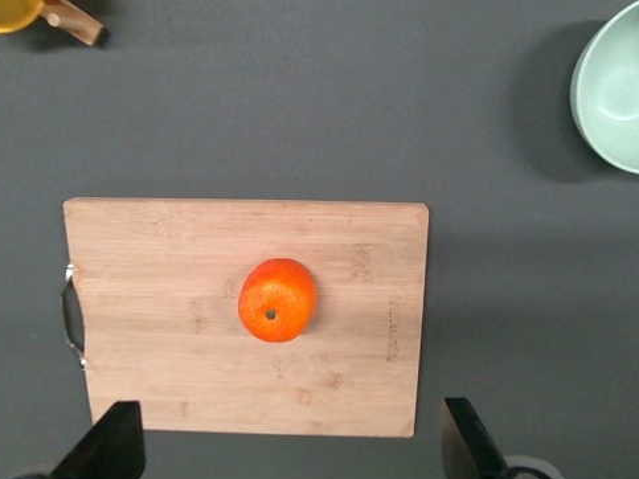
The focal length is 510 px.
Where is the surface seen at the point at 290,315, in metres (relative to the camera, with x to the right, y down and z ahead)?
(-0.024, 0.063, 0.426)

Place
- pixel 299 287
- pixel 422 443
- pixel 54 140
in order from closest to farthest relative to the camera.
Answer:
pixel 299 287, pixel 54 140, pixel 422 443

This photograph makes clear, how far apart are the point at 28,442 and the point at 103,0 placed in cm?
45.5

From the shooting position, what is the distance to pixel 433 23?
42.3cm

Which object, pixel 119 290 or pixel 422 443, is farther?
pixel 422 443

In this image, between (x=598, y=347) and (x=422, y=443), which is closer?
(x=598, y=347)

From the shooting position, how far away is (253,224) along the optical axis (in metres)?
0.464

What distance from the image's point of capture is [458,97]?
0.438m

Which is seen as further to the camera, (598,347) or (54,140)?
(598,347)

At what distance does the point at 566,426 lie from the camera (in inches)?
20.42

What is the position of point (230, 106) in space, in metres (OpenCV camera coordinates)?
(-0.077, -0.116, 0.449)

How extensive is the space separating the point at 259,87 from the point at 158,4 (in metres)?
0.108

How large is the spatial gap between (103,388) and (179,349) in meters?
0.092

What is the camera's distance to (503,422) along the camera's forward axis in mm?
520

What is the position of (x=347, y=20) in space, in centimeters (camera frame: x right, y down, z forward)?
(2.3, -18.3, 42.5)

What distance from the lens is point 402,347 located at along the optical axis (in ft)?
1.607

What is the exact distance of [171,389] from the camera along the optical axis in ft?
1.689

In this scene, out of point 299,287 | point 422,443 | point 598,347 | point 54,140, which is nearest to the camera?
point 299,287

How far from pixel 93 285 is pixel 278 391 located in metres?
0.205

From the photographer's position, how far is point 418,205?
455 mm

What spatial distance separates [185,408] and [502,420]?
0.322 meters

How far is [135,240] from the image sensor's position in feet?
1.554

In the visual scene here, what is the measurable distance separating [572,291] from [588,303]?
2.1cm
